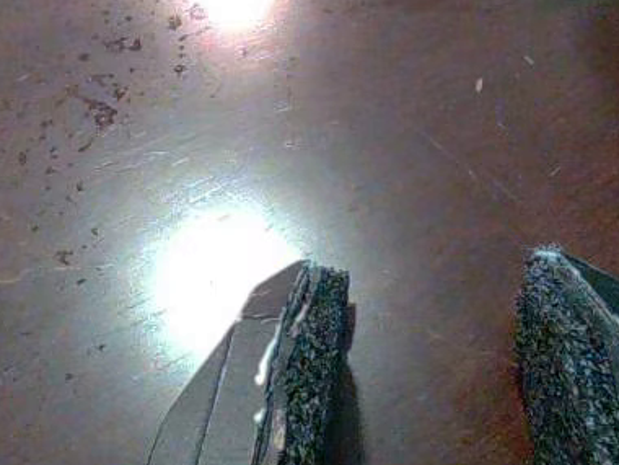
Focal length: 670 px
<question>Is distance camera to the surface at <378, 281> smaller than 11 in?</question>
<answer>Yep</answer>
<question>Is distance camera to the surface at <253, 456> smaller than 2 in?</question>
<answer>Nope</answer>
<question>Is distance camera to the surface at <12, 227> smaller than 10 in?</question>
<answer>Yep</answer>
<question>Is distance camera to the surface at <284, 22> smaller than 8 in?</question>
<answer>Yep</answer>
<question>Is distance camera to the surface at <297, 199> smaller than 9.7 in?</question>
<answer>Yep</answer>
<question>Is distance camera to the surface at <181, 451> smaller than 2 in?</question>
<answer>Nope</answer>
